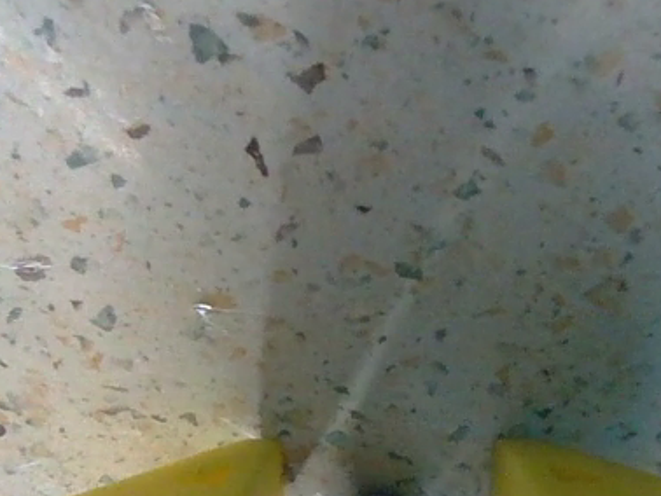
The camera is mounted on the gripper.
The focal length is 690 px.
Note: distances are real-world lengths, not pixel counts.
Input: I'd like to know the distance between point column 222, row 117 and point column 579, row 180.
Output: approximately 3.7 centimeters
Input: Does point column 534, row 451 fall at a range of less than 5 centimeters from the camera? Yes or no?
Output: no
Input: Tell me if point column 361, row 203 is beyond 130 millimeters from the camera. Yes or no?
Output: no
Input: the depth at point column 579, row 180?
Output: approximately 6.9 centimeters
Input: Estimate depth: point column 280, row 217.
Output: approximately 7.4 centimeters
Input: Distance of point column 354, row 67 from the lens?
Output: approximately 6.4 centimeters
